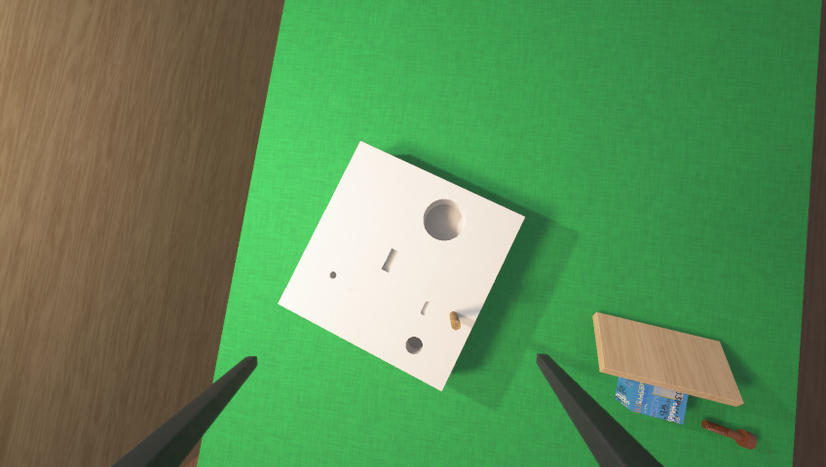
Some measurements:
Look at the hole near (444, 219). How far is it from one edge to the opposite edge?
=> 1.9 inches
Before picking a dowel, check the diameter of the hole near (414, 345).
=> 0.8 inches
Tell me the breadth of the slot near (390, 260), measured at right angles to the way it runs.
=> 0.4 inches
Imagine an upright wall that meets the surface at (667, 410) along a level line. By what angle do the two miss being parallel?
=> 90°
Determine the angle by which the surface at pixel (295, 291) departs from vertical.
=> 90°
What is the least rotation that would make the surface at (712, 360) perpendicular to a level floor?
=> 52°
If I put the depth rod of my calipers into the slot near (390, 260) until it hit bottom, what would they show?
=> 0.3 inches
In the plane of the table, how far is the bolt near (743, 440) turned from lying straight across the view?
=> 19°
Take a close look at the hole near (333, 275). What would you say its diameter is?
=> 0.3 inches
